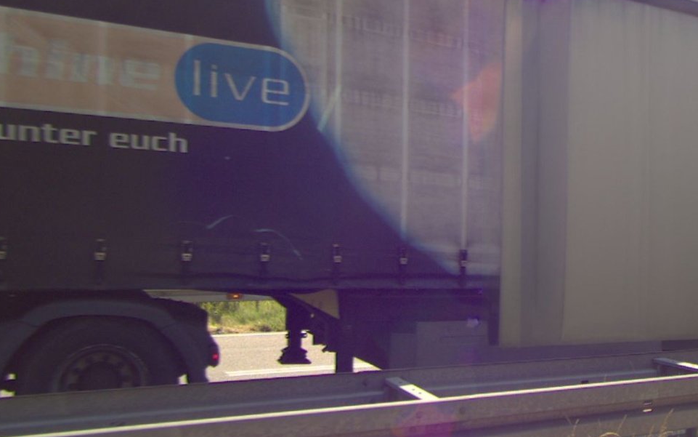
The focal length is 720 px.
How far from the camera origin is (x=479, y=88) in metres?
6.02

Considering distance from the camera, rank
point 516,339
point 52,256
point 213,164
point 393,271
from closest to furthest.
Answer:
1. point 52,256
2. point 213,164
3. point 393,271
4. point 516,339

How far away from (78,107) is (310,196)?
1.59 m

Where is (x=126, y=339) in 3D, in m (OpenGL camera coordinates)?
(-1.47, -0.79, -5.20)

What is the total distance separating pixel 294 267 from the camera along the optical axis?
558 centimetres

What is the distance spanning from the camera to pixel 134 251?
5214mm

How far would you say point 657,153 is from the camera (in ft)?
21.8

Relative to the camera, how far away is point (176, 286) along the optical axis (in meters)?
5.30

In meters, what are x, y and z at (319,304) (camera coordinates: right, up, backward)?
(-0.20, -0.63, -5.60)

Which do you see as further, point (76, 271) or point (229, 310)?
point (229, 310)

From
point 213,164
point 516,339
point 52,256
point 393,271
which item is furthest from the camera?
point 516,339

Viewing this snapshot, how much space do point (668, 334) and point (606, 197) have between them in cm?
159

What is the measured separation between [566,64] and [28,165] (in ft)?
14.0

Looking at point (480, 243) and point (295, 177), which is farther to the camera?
point (480, 243)

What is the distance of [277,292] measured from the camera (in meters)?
5.58

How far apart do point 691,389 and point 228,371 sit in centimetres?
324

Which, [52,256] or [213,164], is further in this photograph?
[213,164]

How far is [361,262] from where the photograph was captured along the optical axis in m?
5.70

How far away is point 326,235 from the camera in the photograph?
5.55m

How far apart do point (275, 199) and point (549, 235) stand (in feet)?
7.99

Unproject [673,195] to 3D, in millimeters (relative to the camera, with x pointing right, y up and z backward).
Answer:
(3263, 229, -6784)

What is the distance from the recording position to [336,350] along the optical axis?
565cm

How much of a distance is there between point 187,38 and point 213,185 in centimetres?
98
